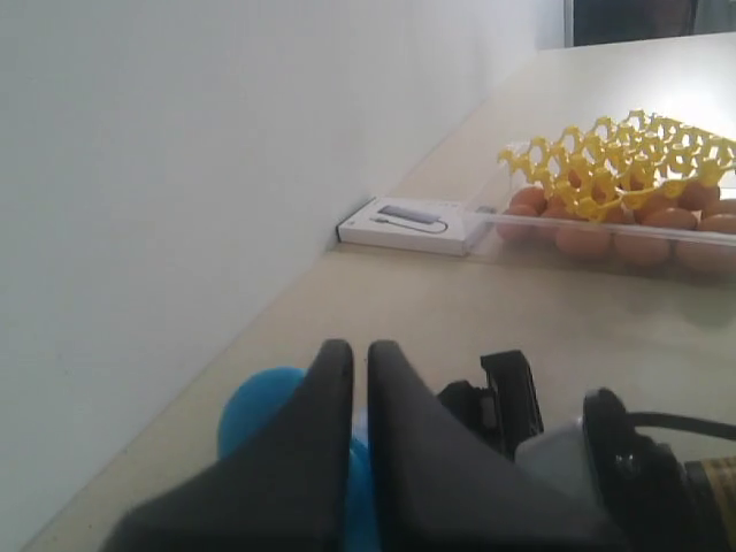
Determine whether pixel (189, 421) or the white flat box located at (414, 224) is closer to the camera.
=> pixel (189, 421)
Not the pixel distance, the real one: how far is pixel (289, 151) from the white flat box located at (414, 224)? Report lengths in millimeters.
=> about 173 mm
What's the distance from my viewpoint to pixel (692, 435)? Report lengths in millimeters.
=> about 381 mm
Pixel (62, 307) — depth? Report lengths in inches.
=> about 15.6 in
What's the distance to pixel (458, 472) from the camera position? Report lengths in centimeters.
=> about 6.5 cm
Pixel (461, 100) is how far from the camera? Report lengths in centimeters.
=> about 99.8 cm
